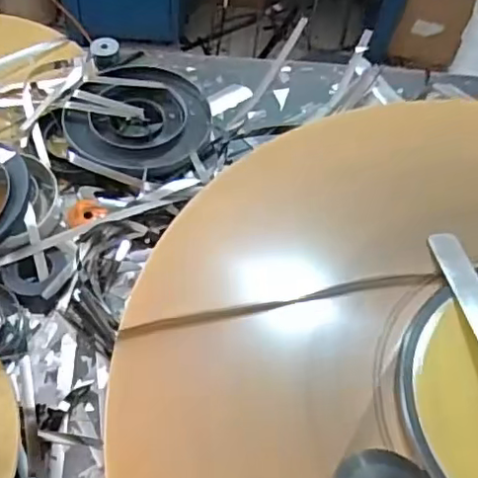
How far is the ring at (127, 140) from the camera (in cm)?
78.7
